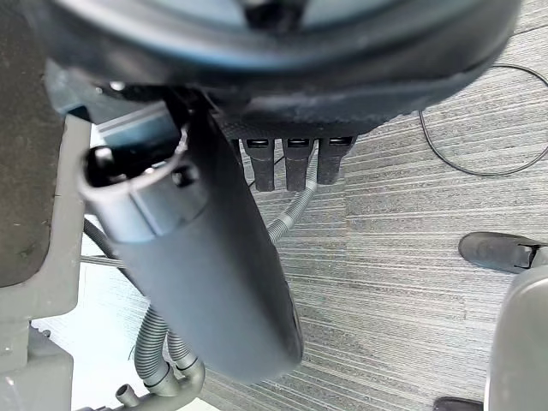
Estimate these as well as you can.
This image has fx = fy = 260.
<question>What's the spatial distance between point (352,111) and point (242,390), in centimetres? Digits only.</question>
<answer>100.3</answer>
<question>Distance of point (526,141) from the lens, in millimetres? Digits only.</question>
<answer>479</answer>
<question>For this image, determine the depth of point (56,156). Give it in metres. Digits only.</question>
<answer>0.240</answer>
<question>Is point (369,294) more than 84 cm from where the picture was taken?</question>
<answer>no</answer>
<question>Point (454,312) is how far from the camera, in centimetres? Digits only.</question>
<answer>53.4</answer>
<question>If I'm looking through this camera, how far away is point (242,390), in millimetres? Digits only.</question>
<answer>843</answer>
